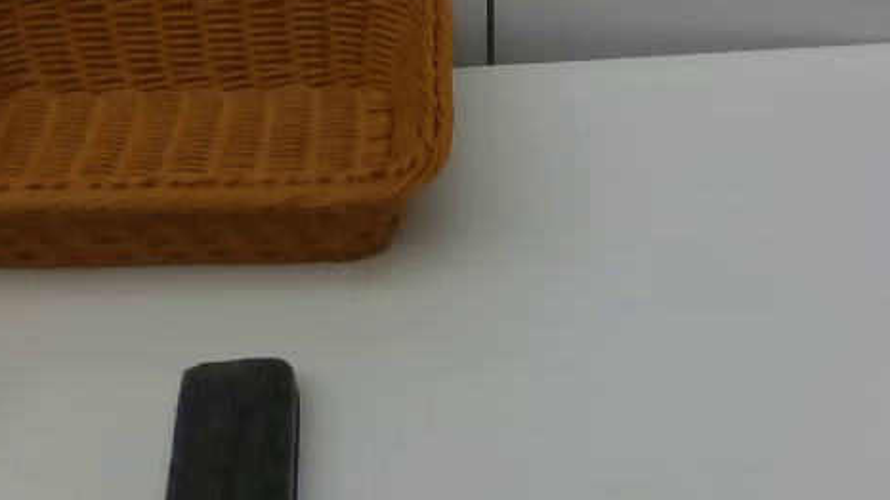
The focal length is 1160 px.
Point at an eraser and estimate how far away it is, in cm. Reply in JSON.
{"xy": [232, 474], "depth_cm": 45.1}
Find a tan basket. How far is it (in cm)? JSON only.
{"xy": [142, 224], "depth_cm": 51.8}
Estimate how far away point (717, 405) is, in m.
0.489
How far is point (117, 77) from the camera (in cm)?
65.7
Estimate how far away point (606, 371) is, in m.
0.504
